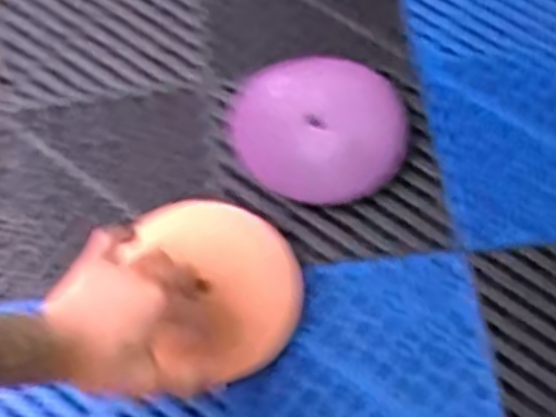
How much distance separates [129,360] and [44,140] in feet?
0.98

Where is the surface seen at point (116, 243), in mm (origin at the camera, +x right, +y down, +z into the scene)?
(-121, 26, 631)

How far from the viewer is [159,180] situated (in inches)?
28.89

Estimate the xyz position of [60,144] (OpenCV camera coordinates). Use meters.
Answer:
(-0.196, -0.057, 0.763)

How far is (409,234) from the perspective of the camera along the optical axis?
0.70 metres

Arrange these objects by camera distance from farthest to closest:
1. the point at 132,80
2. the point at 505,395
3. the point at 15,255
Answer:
1. the point at 132,80
2. the point at 15,255
3. the point at 505,395

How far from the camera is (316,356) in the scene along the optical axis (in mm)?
655

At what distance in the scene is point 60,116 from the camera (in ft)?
2.56

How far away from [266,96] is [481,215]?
0.695 feet

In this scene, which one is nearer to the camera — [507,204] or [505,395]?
[505,395]

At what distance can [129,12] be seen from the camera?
84.0cm

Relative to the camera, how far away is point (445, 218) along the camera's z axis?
711 millimetres

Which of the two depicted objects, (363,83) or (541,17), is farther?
(541,17)

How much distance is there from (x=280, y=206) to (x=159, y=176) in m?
0.11

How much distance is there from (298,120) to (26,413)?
0.32m

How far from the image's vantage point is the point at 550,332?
0.66 meters

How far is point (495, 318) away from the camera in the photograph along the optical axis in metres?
0.66

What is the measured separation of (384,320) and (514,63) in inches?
11.73

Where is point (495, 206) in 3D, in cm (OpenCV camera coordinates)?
(18.7, -0.2, 71.3)

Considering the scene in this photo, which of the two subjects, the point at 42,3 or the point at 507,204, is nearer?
the point at 507,204

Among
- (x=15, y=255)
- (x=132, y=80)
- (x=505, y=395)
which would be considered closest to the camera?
(x=505, y=395)

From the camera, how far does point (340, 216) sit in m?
0.70

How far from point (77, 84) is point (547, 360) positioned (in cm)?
48.5
